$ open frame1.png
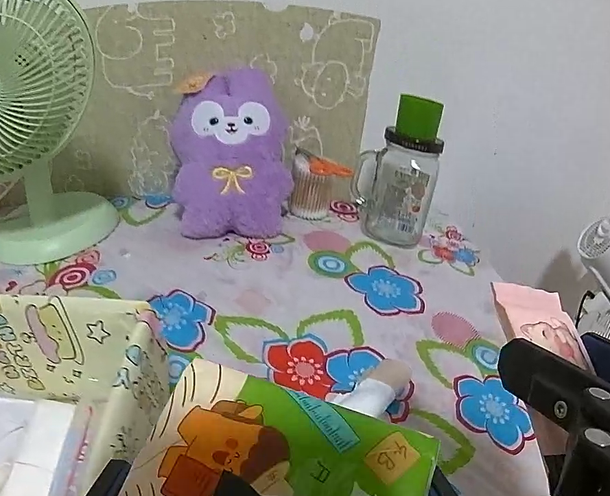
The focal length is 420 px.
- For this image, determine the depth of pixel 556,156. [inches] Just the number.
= 25.6
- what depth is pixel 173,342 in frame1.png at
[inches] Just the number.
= 12.8
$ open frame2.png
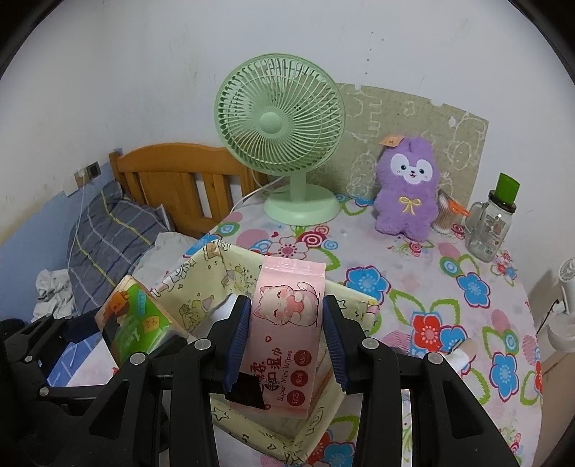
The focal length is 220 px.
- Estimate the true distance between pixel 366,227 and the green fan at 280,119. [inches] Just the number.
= 10.9
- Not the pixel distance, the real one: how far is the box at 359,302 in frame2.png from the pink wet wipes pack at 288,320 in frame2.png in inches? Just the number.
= 3.9
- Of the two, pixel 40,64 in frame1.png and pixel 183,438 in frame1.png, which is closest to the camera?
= pixel 183,438 in frame1.png
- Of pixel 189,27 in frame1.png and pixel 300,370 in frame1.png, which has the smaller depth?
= pixel 300,370 in frame1.png
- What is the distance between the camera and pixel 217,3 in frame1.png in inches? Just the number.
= 18.9
